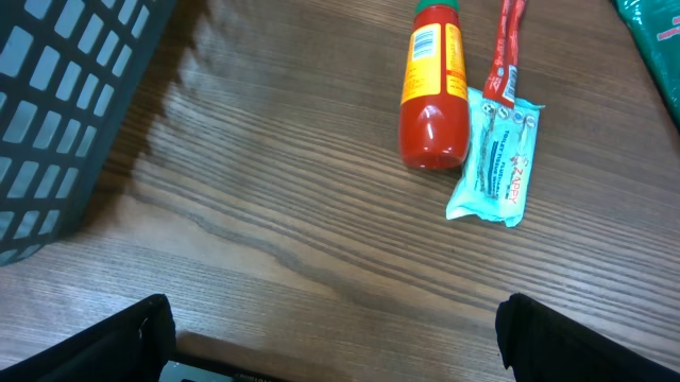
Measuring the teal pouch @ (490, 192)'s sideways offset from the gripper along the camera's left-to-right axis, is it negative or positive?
Positive.
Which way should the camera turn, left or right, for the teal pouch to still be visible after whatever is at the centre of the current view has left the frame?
Right.
